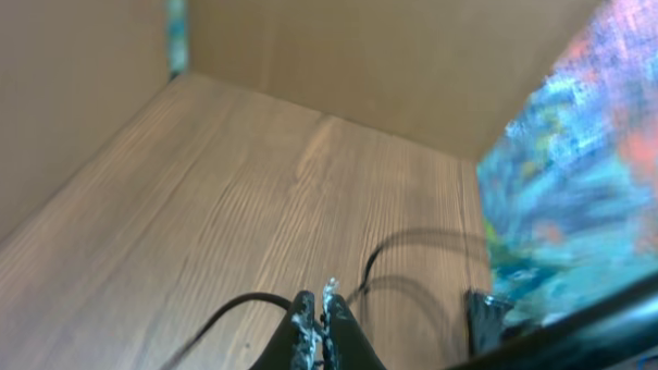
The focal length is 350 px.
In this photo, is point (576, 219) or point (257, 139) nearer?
point (257, 139)

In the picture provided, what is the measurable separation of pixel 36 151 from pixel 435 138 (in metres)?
0.829

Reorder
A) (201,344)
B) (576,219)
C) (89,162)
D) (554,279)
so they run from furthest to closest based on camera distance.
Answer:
(554,279), (576,219), (89,162), (201,344)

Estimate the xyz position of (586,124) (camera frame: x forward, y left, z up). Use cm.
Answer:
(82.9, -60.5, 14.2)

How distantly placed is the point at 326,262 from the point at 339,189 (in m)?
0.183

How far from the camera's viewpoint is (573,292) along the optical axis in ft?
4.183

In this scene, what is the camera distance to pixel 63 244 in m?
0.545

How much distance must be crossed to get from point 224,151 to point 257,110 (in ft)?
0.565

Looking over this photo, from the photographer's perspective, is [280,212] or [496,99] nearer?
[280,212]

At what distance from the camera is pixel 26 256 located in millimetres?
520

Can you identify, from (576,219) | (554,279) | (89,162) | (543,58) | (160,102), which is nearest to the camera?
(89,162)

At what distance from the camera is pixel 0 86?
45.1cm

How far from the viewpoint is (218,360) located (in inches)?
19.24

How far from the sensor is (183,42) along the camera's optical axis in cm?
87.9

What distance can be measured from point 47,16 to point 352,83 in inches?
23.12

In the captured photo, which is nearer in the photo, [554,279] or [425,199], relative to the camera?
[425,199]

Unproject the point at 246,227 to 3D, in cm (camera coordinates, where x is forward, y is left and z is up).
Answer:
(64.4, 15.1, -7.8)

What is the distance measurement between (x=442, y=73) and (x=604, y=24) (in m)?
0.305

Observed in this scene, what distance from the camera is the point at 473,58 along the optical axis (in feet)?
2.514

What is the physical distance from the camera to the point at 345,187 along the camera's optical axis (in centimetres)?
77.1

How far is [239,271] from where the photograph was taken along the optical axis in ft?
1.920

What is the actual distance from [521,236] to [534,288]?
313 mm

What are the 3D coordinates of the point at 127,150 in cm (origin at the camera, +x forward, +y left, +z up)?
(70.0, 40.4, 6.9)
